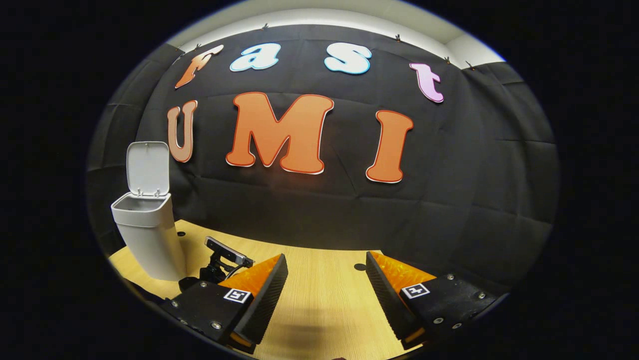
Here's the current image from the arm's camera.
**Question:** how far away is point [394, 203] from the camera in this shot
Reply in plain English.
**Answer:** Point [394, 203] has a depth from the camera of 22.6 inches.

**Question:** depth check: point [341, 101] vs point [343, 289], which is farther
Reply in plain English.
**Answer:** Comparing point [341, 101] with point [343, 289], the object at greater depth is point [341, 101].

**Question:** farther from camera: point [251, 79] or point [366, 238]? Reply in plain English.
**Answer:** Of point [251, 79] and point [366, 238], the one farther from the camera is point [366, 238].

**Question:** How far is point [321, 259] from me, looking through this camera? Reply in plain English.
**Answer:** Along the camera's viewing axis, point [321, 259] is 22.5 inches out.

**Question:** What's the range from the camera to point [248, 79]? Reply in plain English.
**Answer:** From the look of it, point [248, 79] is 17.7 inches from the camera.

